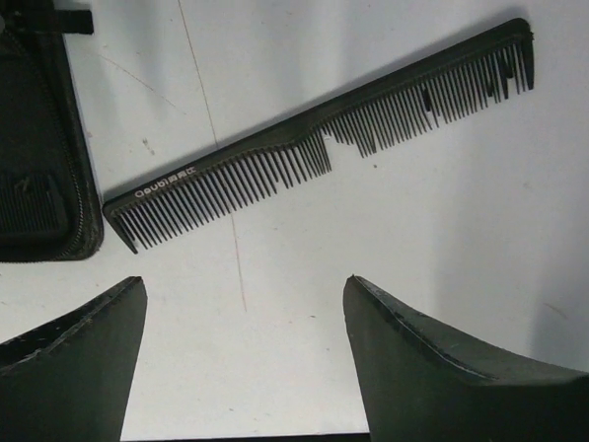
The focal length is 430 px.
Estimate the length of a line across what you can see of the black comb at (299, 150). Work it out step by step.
Real span ≈ 18.6 cm
Edge pixels: (116, 231), (532, 49)
Span in pixels = √((532 - 116)² + (231 - 49)²) = 454 px
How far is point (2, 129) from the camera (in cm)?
17.8
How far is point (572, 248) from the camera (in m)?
0.186
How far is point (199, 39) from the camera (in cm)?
16.3
